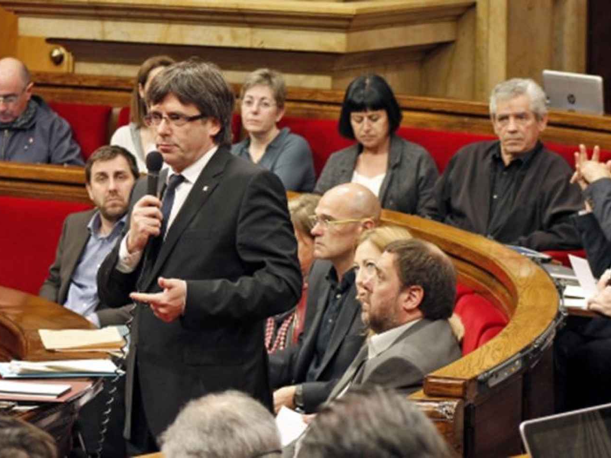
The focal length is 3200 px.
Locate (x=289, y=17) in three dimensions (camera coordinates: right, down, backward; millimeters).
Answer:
(-73, -933, -14102)

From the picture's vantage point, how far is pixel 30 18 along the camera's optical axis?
1514 centimetres

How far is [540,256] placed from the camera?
409 inches

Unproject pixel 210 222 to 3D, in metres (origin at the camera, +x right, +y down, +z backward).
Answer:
(-0.21, -0.02, -6.96)

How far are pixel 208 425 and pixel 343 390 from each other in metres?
2.72

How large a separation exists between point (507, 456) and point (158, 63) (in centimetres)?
605

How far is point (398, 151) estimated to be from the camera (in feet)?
40.8

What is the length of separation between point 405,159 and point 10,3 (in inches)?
133

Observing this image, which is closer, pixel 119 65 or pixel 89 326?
pixel 89 326

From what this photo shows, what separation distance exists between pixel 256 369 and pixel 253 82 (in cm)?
595

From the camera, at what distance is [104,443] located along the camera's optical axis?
8.23 m

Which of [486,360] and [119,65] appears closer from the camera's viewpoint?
[486,360]

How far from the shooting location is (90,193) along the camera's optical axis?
11040 mm

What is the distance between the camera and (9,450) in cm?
431

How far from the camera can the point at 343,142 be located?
1372cm

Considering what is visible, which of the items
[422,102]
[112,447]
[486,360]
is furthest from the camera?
[422,102]

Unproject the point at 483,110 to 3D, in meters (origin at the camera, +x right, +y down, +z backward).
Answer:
(0.75, -0.50, -13.40)

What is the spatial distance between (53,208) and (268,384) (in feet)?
15.2

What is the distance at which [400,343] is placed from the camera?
7.23 m

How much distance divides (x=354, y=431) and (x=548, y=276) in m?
5.10

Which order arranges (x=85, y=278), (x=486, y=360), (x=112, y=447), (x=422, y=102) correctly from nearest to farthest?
1. (x=486, y=360)
2. (x=112, y=447)
3. (x=85, y=278)
4. (x=422, y=102)

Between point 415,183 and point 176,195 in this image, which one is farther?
point 415,183

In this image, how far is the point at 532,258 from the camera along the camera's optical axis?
10.3 m
